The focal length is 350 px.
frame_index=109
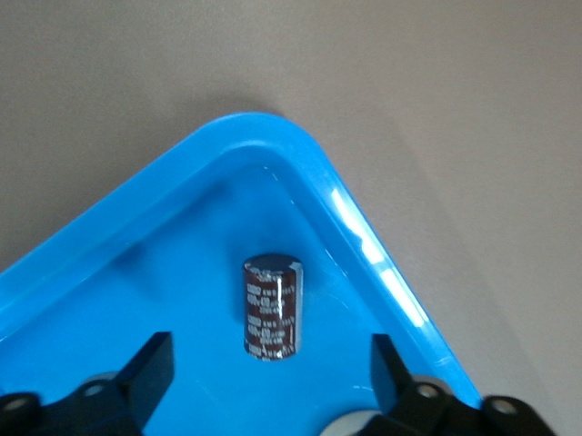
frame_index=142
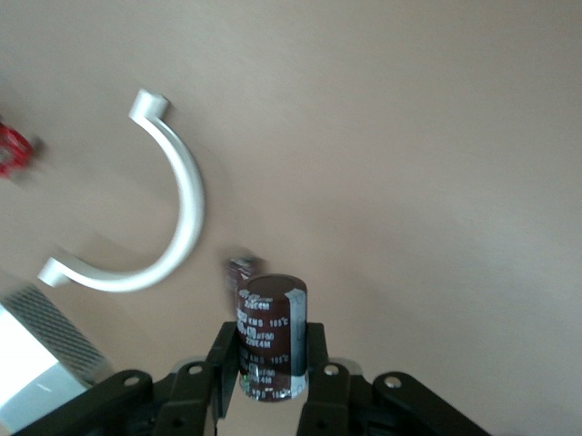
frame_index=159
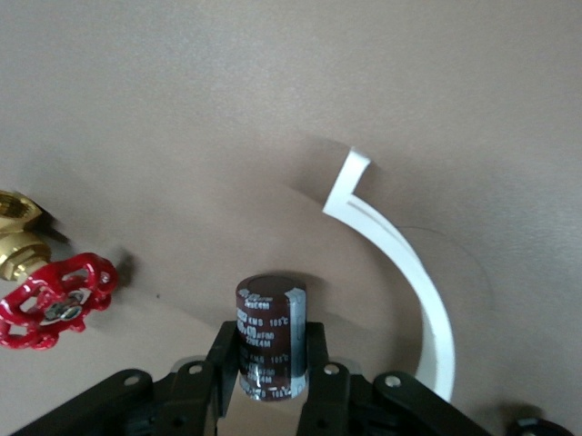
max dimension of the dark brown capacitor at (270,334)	5.1 cm
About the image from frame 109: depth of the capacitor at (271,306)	16.6 cm
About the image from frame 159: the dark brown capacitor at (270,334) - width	2.8 cm
